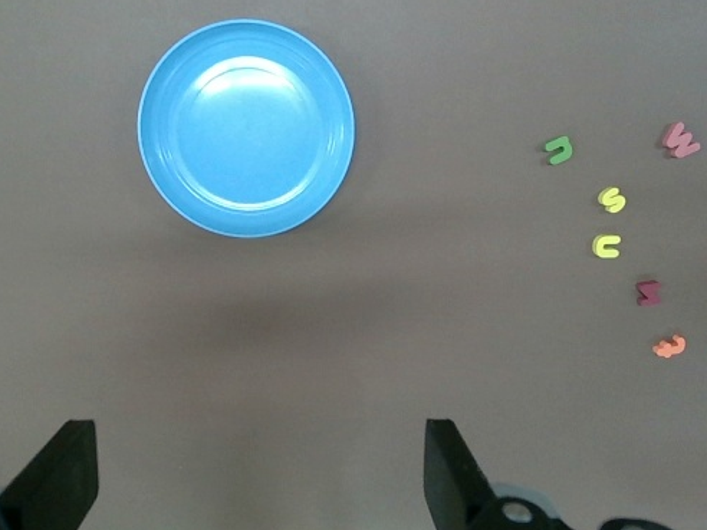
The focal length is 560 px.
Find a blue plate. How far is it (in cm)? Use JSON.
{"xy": [246, 114], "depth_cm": 52.3}
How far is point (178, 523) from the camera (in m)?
0.62
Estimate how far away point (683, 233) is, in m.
0.57
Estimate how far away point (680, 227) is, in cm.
56.5
